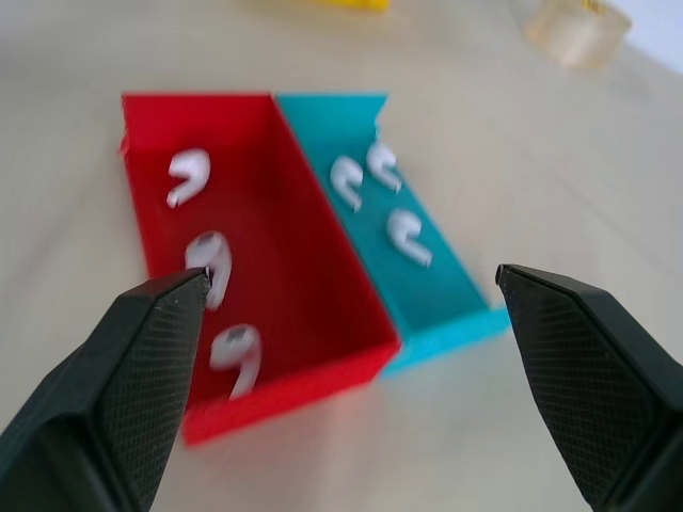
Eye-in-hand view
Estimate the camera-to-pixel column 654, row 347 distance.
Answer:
Looks like 65 mm.
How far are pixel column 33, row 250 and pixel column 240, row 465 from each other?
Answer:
Around 120 mm, point to point.
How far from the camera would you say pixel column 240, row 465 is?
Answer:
Close to 136 mm.
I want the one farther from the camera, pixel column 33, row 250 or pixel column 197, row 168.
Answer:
Pixel column 197, row 168, by depth.
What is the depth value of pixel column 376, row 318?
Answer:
Looks like 155 mm.
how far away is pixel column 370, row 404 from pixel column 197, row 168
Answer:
Close to 135 mm.
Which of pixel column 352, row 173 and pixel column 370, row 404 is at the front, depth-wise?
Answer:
The closer one is pixel column 370, row 404.
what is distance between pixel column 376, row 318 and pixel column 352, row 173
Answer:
I'd say 105 mm.
